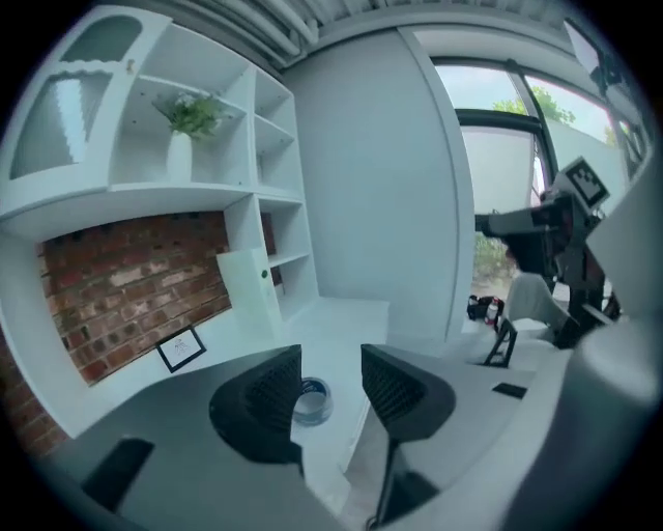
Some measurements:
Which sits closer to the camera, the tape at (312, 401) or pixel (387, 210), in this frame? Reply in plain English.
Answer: The tape at (312, 401), I think.
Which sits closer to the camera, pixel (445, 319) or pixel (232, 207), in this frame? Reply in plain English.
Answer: Pixel (232, 207), by the look of it.
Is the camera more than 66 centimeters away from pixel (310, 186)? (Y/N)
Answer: Y
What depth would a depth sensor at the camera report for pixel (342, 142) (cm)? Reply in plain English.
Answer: Maybe 85.8 centimeters.
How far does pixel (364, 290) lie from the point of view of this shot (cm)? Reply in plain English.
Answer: Approximately 107.8 centimeters.
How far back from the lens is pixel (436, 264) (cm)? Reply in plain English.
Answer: Roughly 83.1 centimeters from the viewpoint.
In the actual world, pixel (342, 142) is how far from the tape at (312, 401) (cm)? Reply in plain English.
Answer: roughly 125.8 centimeters
